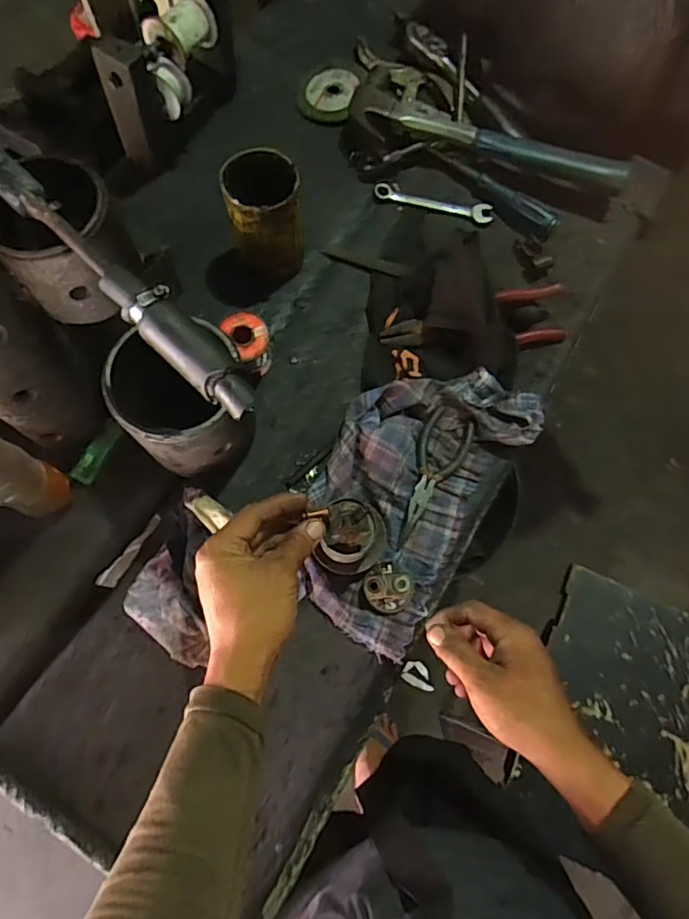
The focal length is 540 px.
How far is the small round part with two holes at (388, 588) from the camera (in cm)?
51.4
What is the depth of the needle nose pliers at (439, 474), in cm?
55.5
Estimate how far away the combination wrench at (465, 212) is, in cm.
65.3
